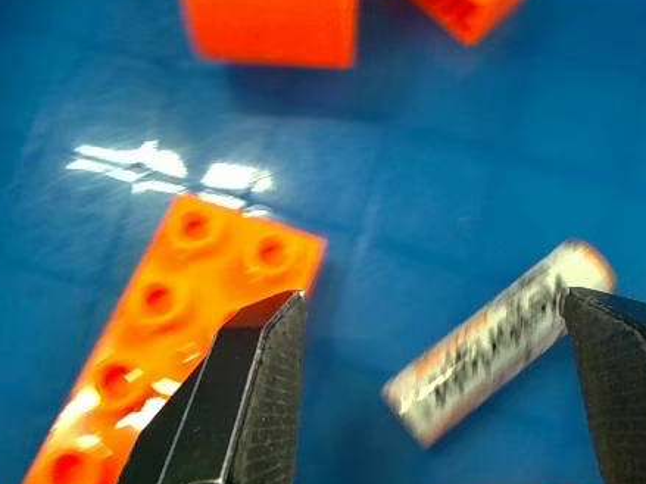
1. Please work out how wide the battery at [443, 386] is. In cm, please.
About 1.4 cm.
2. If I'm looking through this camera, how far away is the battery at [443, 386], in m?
0.111 m or so.
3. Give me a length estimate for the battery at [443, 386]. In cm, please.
Roughly 5.2 cm.
